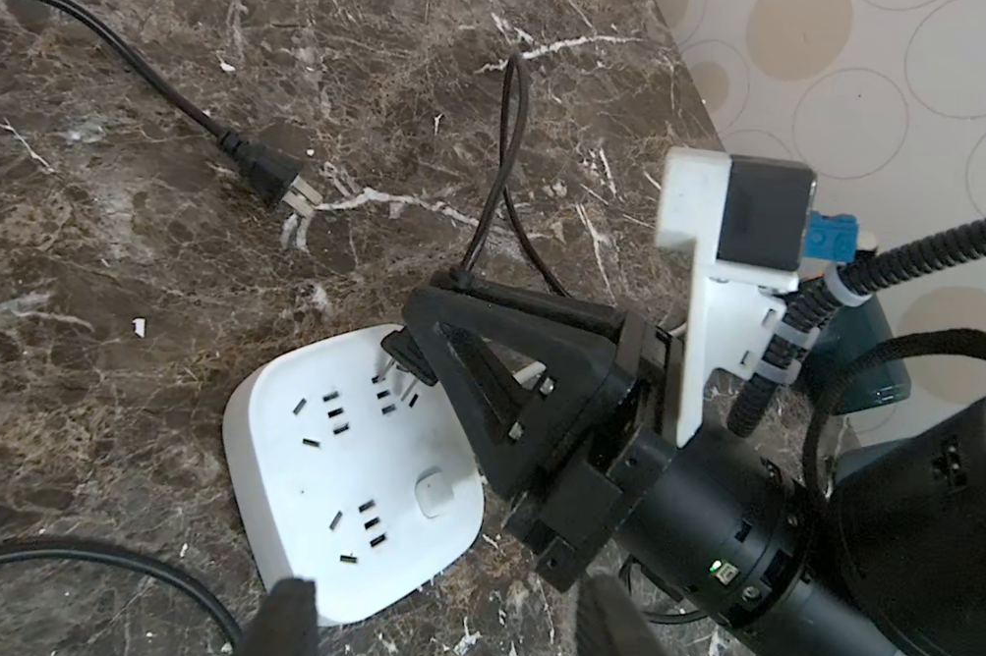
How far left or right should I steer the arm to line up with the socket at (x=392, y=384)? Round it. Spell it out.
two centimetres left
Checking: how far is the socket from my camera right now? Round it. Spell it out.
twenty-nine centimetres
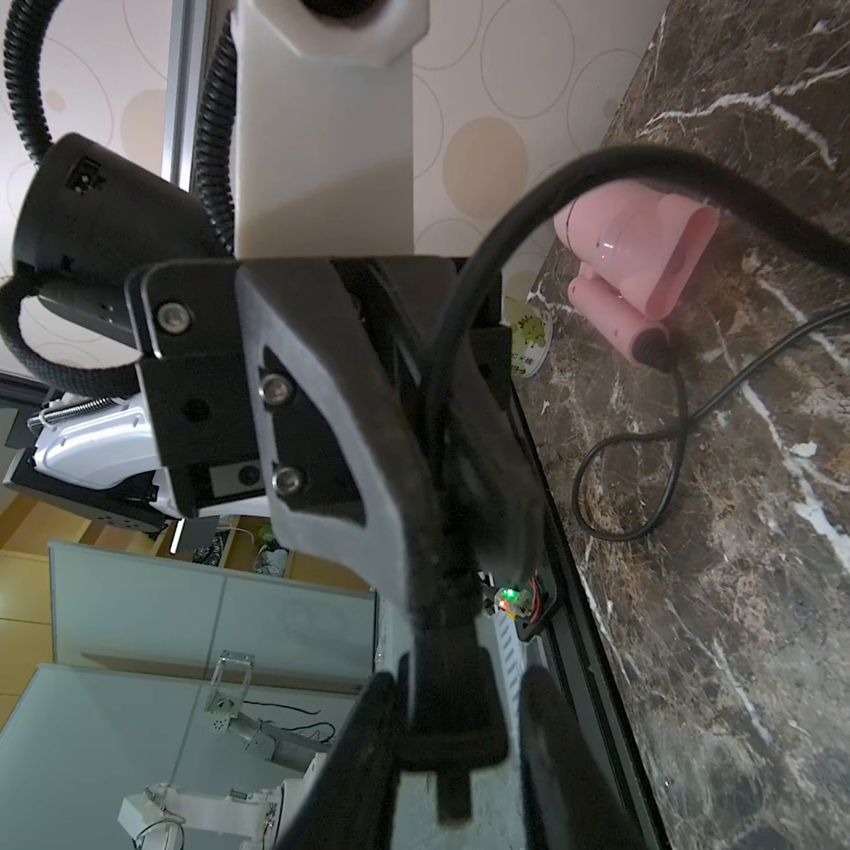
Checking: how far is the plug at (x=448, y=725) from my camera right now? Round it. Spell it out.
eight centimetres
